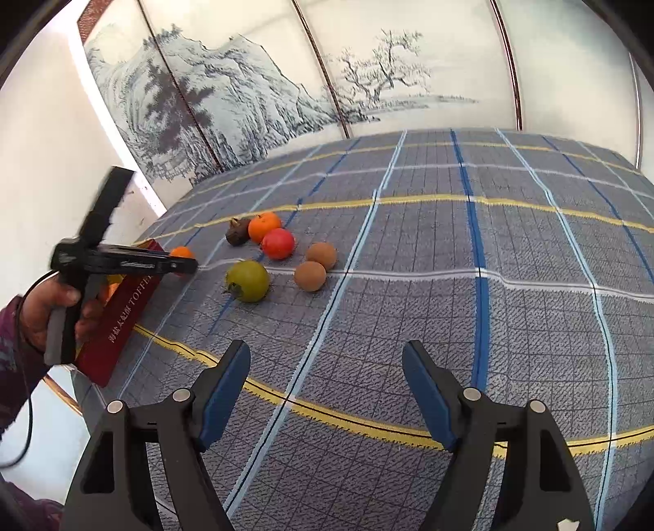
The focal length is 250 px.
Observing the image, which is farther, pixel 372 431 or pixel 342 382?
pixel 342 382

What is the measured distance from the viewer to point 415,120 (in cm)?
53.0

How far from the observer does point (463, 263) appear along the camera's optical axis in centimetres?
16.7

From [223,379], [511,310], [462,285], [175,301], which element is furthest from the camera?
[175,301]

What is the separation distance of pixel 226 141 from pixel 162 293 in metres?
0.681

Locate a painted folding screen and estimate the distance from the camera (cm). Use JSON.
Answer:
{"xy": [245, 102], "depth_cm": 62.1}

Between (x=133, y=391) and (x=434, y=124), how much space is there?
772 millimetres

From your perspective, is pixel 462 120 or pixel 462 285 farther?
pixel 462 120

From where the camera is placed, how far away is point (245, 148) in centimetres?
75.2

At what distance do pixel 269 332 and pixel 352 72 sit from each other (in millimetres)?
667

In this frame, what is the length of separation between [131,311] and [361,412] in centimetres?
31.4

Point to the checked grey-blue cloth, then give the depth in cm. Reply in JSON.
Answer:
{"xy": [409, 286], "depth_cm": 17.2}

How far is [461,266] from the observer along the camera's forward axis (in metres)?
0.166

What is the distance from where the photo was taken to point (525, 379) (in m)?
0.095

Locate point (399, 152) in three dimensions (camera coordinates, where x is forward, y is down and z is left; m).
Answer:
(0.371, -0.208, -0.125)

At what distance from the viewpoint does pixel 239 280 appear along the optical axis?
0.195 metres

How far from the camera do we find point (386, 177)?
1.017 ft

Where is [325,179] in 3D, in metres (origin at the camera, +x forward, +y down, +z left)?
(0.371, -0.153, 0.000)

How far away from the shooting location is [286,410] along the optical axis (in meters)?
0.135
